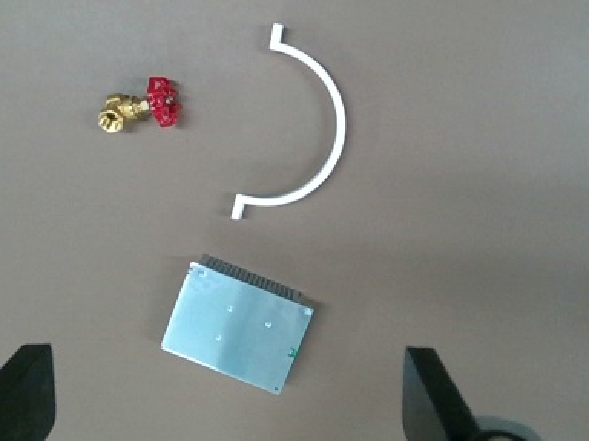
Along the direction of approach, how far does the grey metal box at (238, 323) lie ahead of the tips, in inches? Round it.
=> roughly 16 inches
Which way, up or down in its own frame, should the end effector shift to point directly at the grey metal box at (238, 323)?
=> down
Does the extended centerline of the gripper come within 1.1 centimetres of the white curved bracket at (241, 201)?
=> no
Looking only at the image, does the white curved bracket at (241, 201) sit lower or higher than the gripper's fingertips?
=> higher
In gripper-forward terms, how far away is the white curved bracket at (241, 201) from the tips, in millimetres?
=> roughly 426 millimetres
